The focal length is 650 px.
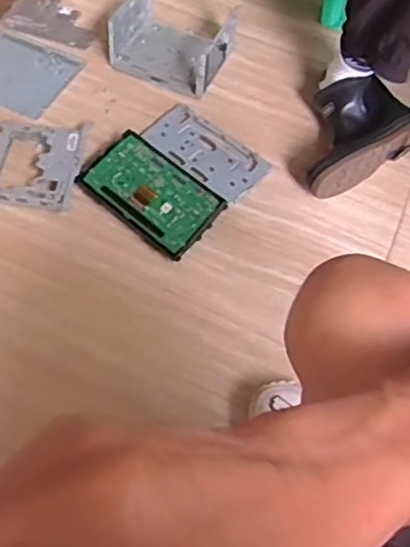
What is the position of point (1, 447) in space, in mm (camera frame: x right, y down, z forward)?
(-237, 200, 810)

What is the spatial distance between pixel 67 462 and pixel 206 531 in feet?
0.136

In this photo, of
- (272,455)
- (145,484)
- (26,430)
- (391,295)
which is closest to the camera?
(145,484)

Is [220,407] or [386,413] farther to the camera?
[220,407]

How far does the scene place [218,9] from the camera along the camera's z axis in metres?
1.181

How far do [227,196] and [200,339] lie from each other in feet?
0.775

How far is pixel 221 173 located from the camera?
1005mm

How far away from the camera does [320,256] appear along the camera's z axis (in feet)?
3.100

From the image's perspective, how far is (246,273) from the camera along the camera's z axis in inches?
36.93

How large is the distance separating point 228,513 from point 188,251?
752 millimetres

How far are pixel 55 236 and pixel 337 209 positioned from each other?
1.383ft

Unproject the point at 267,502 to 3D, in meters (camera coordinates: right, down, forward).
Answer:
(0.020, 0.071, 0.213)

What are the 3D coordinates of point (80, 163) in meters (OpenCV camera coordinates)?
(-0.187, -0.166, 0.982)

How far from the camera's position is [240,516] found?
199 mm

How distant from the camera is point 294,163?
3.352 ft

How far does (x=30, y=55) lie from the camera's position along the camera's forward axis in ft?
3.631

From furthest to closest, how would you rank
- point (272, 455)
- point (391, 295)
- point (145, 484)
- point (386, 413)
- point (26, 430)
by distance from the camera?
point (26, 430)
point (391, 295)
point (386, 413)
point (272, 455)
point (145, 484)

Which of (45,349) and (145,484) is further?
(45,349)

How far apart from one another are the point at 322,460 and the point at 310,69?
98.7 cm

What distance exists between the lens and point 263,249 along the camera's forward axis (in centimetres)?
95.8

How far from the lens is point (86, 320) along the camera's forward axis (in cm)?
87.6

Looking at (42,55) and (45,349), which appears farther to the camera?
(42,55)

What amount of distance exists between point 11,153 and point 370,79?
0.570m
